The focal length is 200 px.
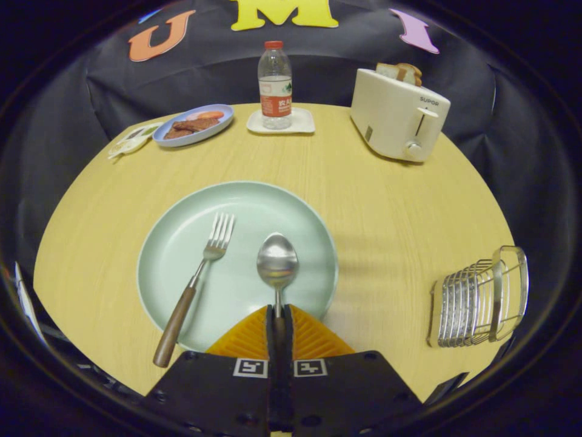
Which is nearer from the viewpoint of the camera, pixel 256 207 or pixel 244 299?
pixel 244 299

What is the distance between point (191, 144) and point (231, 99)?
0.358 metres

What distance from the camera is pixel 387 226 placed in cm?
23.1

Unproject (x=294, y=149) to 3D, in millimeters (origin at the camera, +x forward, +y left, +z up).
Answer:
(329, -8, 142)

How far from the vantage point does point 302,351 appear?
0.078m

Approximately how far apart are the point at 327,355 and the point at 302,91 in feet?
2.319

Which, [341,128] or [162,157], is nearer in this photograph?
[162,157]

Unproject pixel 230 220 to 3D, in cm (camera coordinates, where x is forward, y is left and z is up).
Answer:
(22.8, 7.2, -0.3)

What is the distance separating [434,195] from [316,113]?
0.361 m

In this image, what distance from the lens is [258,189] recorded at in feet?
0.761

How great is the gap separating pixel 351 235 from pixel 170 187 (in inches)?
11.33

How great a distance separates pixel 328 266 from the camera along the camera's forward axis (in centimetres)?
17.9

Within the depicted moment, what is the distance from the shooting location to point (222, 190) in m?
0.233

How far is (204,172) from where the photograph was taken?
0.960 ft

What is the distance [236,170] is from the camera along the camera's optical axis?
29.4 cm

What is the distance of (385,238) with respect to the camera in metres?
0.220

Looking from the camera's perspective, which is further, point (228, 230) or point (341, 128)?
point (341, 128)

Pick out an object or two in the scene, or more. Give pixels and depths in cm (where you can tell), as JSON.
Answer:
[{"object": "fork", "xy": [179, 318], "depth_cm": 12.6}, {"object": "spoon", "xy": [277, 262], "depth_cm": 18.0}, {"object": "wooden table", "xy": [386, 206], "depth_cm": 25.1}, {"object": "wire cutlery holder", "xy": [480, 300]}, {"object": "pale green plate", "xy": [174, 237], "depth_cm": 20.7}]
